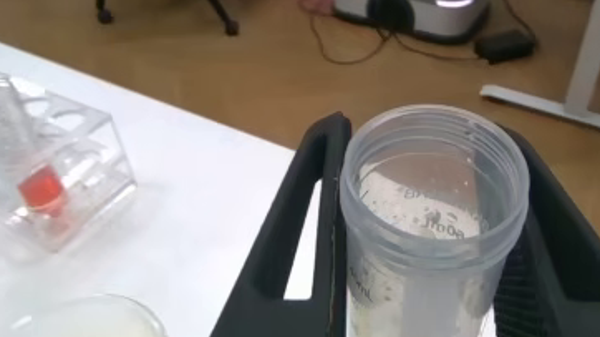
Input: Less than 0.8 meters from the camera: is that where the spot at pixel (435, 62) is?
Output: No
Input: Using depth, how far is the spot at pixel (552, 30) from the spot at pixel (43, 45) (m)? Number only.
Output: 1.96
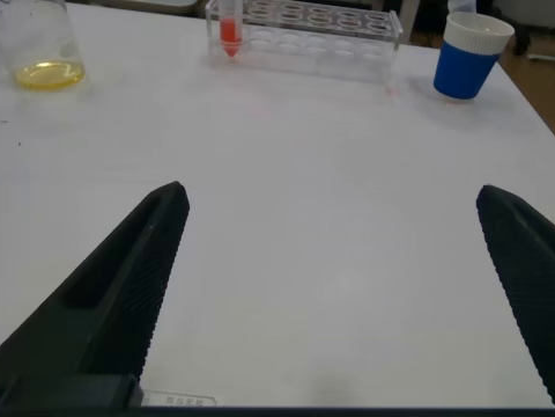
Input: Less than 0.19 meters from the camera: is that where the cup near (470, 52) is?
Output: No
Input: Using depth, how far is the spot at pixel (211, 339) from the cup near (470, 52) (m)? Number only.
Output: 0.42
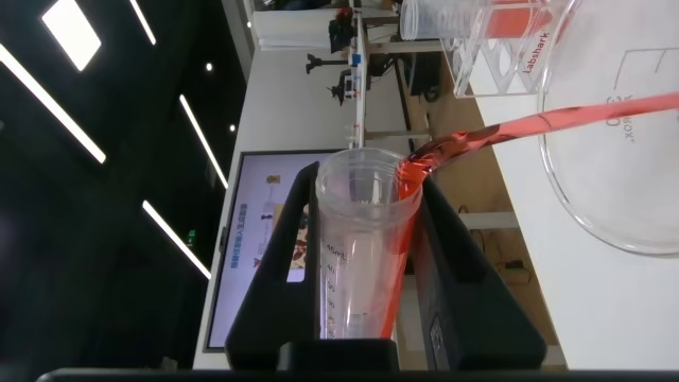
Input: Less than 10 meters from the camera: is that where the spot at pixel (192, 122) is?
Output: Yes
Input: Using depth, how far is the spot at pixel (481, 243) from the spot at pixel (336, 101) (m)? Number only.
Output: 2.76
